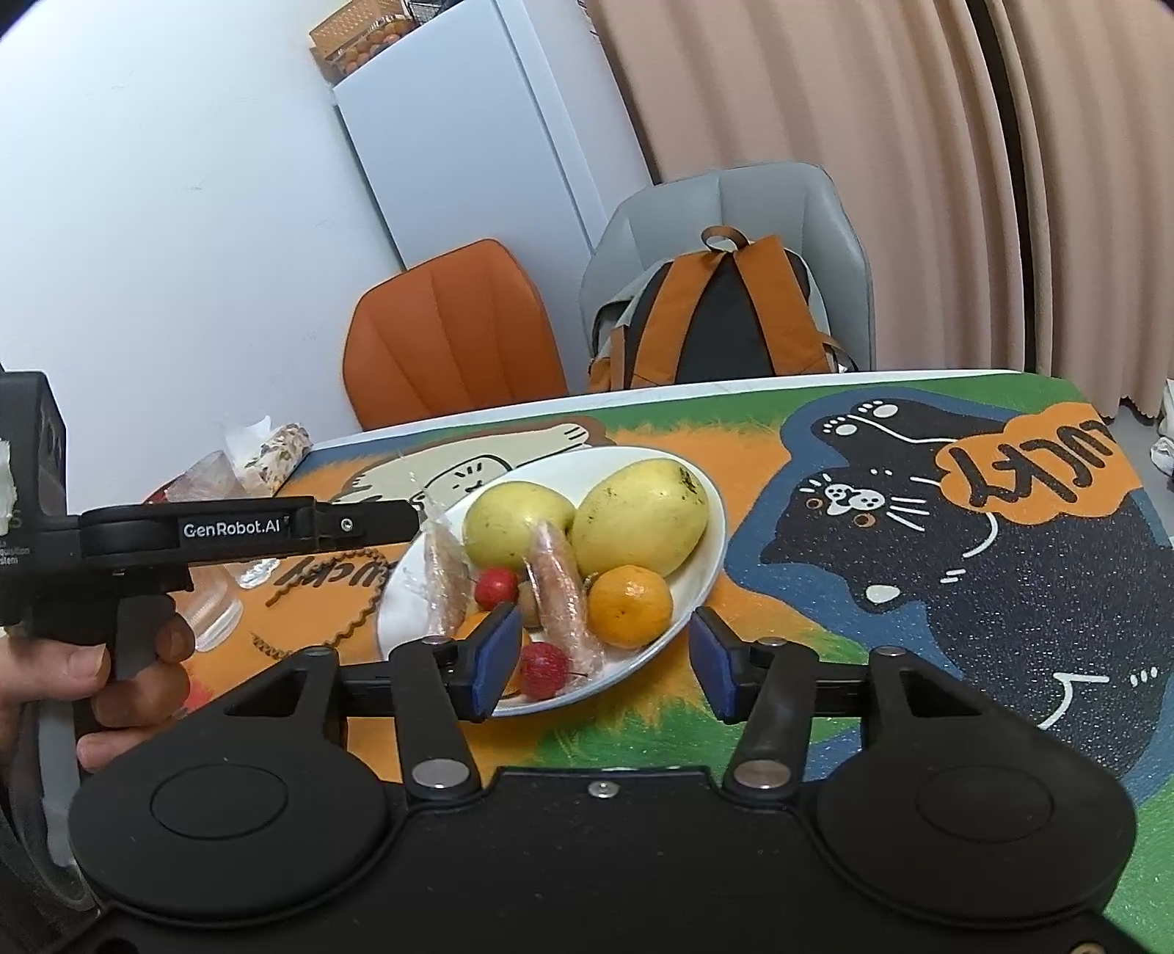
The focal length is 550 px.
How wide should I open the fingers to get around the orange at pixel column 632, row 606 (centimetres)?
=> 4.0 cm.
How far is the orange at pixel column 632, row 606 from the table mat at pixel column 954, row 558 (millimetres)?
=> 172 mm.
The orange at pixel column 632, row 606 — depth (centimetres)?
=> 24.2 cm.
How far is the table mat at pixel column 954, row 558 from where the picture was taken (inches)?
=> 9.5 in.
